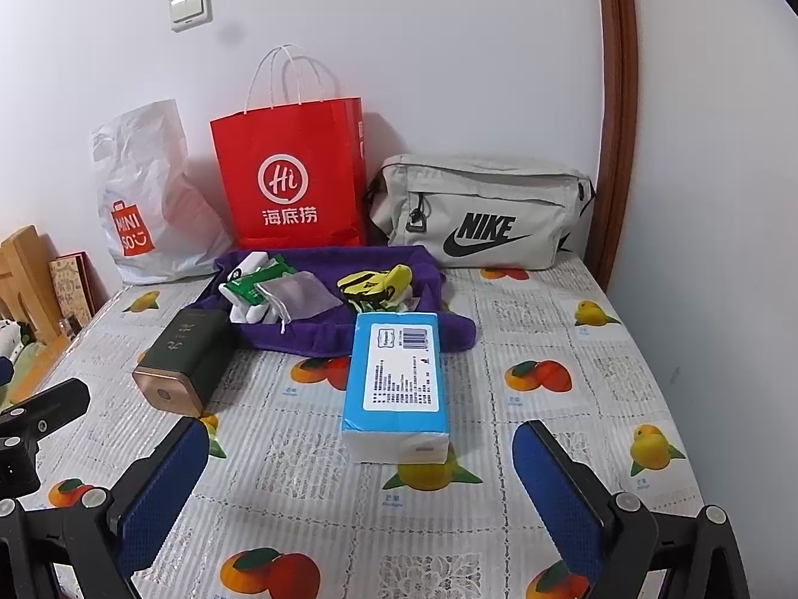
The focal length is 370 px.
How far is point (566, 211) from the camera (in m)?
0.524
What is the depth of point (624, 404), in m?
0.332
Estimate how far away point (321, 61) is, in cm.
53.8
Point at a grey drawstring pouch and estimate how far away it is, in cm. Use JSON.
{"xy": [296, 295], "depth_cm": 50.6}
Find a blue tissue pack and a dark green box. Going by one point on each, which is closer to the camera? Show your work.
Blue tissue pack: pixel (399, 370), depth ≈ 33.5 cm
Dark green box: pixel (183, 351), depth ≈ 37.1 cm
Depths: 33.5 < 37.1
Closer: blue tissue pack
